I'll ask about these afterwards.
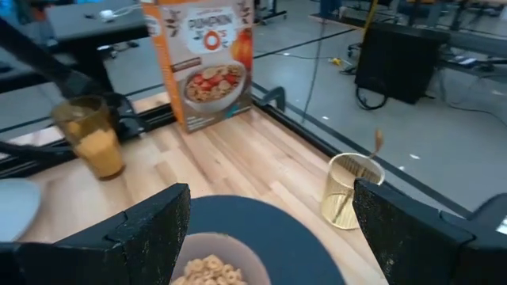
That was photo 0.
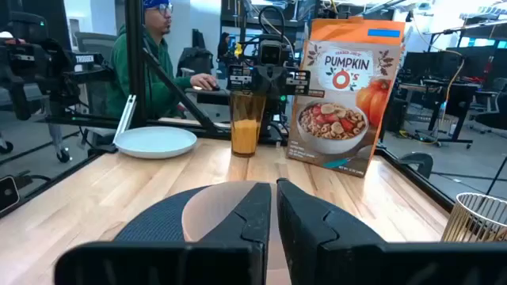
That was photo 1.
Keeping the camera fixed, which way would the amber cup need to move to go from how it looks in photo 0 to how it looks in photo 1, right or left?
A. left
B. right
B.

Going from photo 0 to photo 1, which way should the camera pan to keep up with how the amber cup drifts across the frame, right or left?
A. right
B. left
A.

